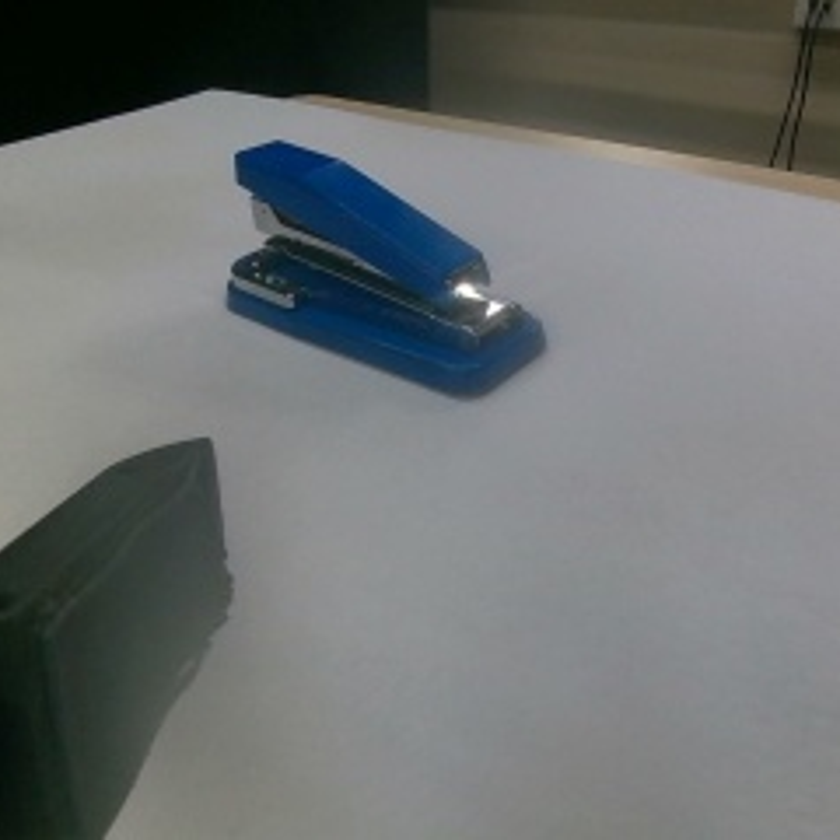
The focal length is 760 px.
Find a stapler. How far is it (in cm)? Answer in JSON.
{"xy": [362, 278], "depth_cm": 28.0}
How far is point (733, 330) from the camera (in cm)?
29.1
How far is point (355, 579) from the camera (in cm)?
19.0
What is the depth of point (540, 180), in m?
0.434
